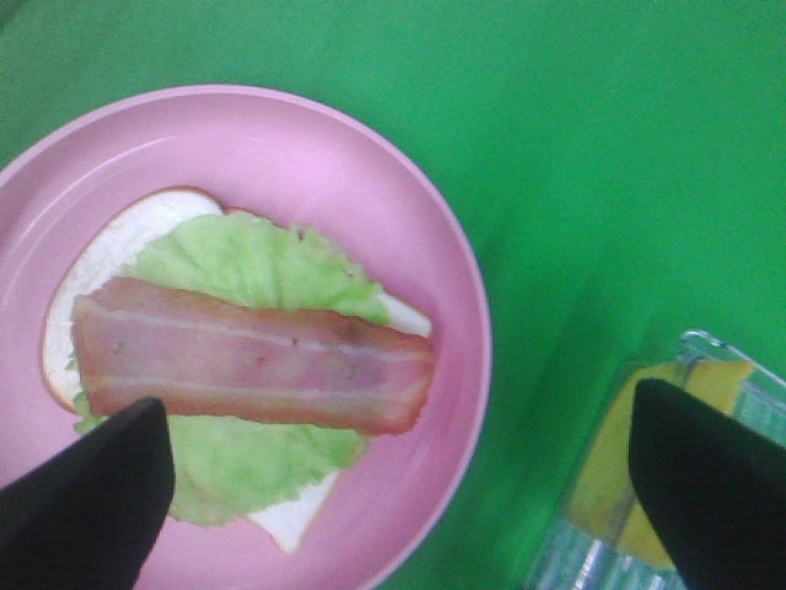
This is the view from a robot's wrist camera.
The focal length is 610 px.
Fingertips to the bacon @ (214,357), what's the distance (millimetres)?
Approx. 128 millimetres
